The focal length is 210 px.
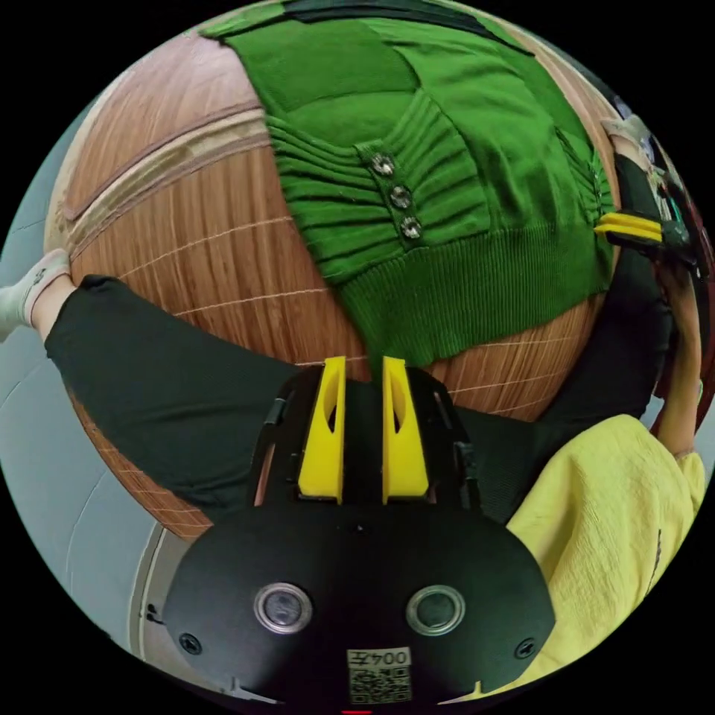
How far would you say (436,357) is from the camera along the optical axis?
21.9 centimetres

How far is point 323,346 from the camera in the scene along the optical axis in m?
0.205

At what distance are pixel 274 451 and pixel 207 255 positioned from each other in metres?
0.192

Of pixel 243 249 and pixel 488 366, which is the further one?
pixel 488 366

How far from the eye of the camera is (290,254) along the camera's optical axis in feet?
0.532

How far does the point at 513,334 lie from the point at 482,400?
10.8 cm

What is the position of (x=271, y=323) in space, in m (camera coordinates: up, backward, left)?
(0.038, -0.190, 0.086)

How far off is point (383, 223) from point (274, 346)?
15.3cm

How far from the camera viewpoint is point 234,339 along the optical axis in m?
0.194

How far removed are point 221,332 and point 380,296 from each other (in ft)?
0.541

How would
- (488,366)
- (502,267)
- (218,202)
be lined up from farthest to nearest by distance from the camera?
1. (488,366)
2. (502,267)
3. (218,202)

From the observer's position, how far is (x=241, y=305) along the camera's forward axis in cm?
17.9

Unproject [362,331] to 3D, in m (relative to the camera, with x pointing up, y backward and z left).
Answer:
(0.029, -0.188, -0.002)

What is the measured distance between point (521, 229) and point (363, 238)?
6.62 inches

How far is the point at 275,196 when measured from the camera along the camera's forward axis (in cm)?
13.6

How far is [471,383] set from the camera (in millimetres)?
260

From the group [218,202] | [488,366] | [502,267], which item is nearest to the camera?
[218,202]

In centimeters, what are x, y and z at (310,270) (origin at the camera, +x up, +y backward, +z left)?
(8.1, -17.1, 4.4)

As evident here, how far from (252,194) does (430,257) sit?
0.167m

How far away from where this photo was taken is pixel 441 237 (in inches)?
6.19

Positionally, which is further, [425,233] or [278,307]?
[278,307]

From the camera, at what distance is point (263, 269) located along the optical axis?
0.544 feet

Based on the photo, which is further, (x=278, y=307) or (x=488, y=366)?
(x=488, y=366)
